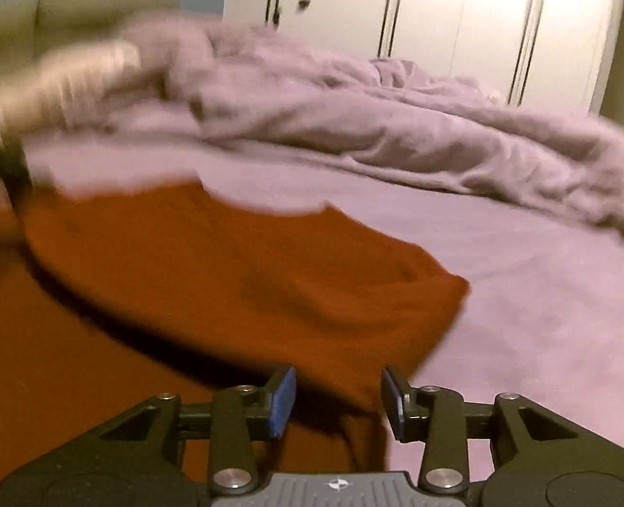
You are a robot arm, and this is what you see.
Q1. Quick one: how much further out is the surface at (287, 186) than the surface at (73, 386) in mm? A rough figure will do.
A1. 298 millimeters.

Q2. Is the gap between the camera and the surface at (578, 300) smaller than 700 millimeters? Yes or no?
A2. Yes.

Q3. Identify the one closer to the camera: the surface at (70, 113) or the surface at (558, 142).
A3. The surface at (558, 142).

Q4. Please tell me the depth of the surface at (98, 86) as seen from the camera. Answer in mm. A rough figure will do.
A4. 681 millimeters.

